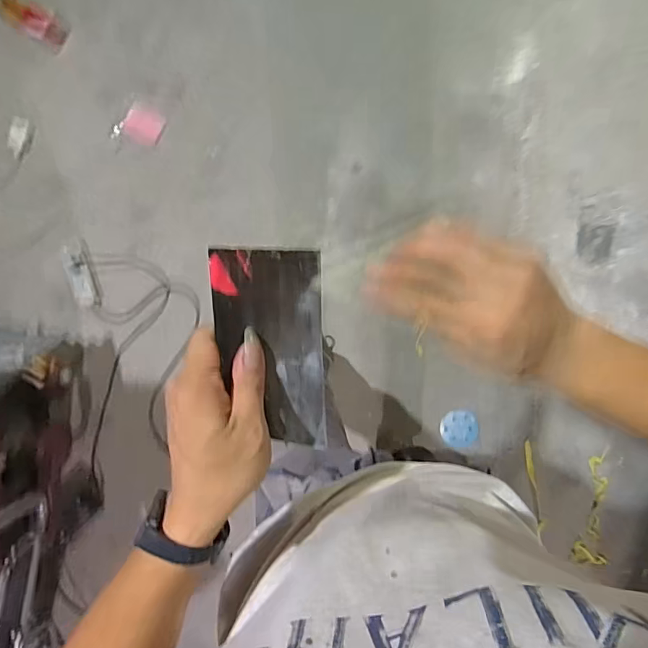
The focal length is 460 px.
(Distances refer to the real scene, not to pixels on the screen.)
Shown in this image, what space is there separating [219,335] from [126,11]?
153.4 cm

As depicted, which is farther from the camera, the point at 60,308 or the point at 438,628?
the point at 60,308

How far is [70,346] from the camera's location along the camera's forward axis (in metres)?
1.432

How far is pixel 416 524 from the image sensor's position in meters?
0.353

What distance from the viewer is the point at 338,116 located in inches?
55.37

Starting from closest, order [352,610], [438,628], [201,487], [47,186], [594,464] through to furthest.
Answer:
[438,628] < [352,610] < [201,487] < [594,464] < [47,186]

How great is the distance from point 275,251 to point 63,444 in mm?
1185

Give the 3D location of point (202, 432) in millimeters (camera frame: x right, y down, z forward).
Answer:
(-74, 70, 293)

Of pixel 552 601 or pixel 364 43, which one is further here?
pixel 364 43

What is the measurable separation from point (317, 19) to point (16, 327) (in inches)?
45.91

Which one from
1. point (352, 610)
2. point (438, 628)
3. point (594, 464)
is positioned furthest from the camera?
point (594, 464)

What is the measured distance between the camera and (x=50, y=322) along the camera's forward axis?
4.659ft

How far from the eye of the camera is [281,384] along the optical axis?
34.0 cm

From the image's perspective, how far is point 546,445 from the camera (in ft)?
4.490

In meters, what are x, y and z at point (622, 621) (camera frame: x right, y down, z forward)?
(0.158, 0.158, 0.207)

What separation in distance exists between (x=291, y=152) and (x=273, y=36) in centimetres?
31.9

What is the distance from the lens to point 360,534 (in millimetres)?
340

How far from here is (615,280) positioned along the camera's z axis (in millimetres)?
1345

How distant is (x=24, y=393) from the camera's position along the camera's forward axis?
1.371 m

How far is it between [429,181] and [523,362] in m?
1.206

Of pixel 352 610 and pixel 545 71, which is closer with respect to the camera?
pixel 352 610

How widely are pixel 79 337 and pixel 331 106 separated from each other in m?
0.976

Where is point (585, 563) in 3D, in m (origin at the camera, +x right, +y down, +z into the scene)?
(0.845, 0.777, 1.302)
